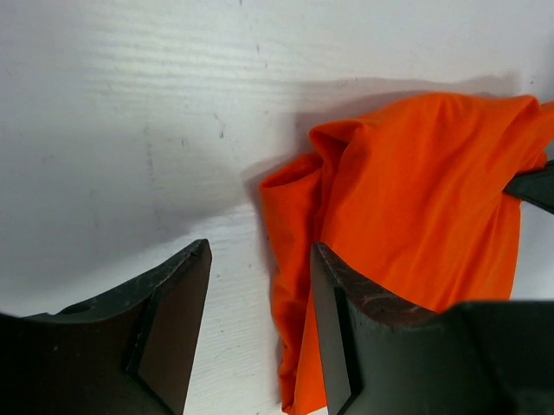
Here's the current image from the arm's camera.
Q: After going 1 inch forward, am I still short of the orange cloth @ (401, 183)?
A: Yes.
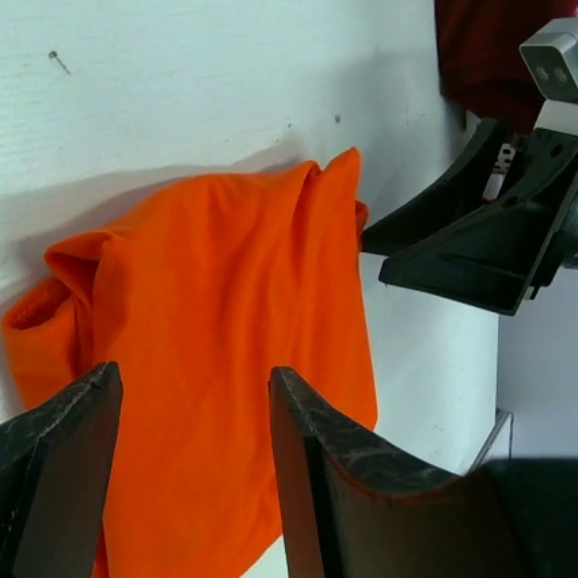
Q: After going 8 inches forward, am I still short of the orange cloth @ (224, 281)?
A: No.
